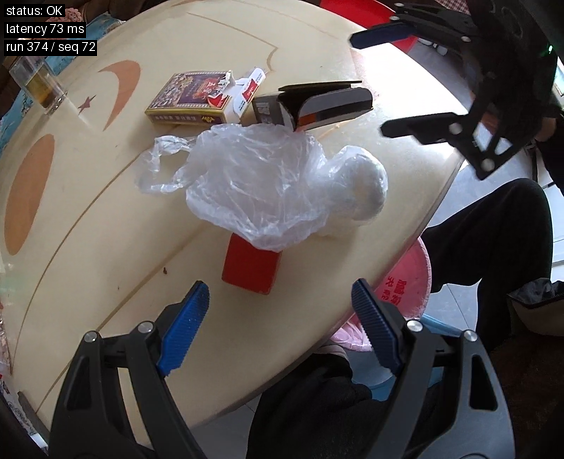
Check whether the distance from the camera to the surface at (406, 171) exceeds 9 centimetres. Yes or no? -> yes
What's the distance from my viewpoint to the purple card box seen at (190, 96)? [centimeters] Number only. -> 15.5
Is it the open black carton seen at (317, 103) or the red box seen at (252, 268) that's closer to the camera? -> open black carton
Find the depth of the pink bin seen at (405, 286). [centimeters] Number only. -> 41.3
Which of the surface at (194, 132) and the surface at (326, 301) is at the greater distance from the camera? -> surface at (194, 132)
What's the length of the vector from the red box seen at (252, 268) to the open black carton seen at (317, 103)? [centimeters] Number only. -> 9.3
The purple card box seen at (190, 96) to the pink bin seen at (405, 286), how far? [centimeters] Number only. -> 50.3
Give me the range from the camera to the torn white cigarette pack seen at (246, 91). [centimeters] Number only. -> 15.2
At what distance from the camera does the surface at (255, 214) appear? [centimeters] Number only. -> 9.7
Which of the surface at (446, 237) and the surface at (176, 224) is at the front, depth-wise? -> surface at (176, 224)
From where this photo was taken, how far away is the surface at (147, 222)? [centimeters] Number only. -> 15.2
